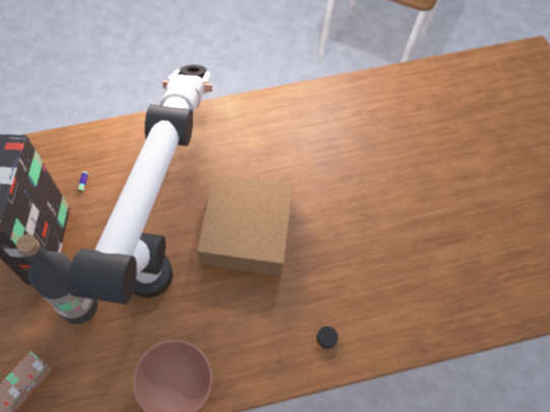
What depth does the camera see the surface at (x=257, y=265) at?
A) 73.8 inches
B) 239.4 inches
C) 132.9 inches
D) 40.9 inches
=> D
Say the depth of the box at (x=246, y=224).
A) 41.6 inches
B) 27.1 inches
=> A
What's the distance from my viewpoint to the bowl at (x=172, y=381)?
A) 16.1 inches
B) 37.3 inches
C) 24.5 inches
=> B
